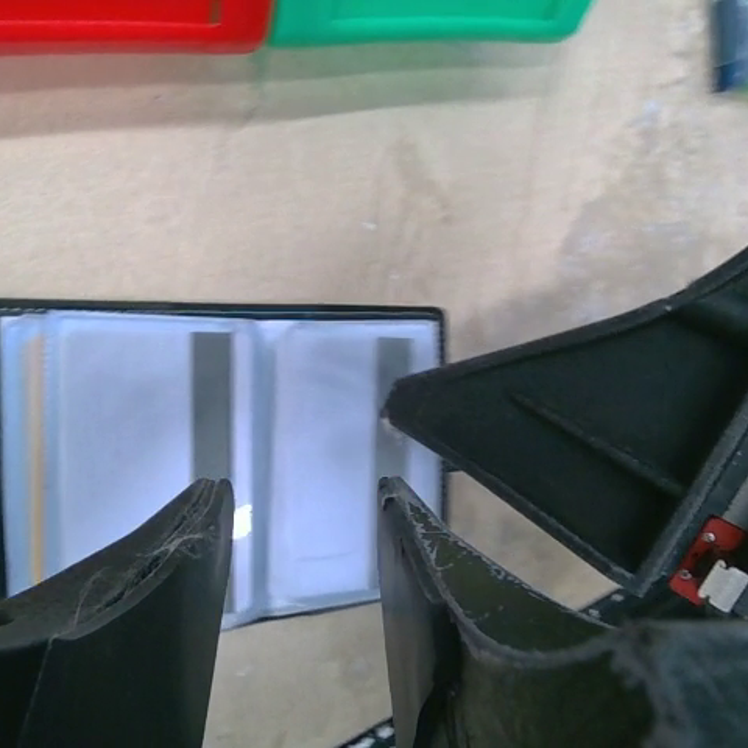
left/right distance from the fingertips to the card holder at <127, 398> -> Left 5.3 cm.
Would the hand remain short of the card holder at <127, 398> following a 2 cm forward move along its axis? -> Yes.
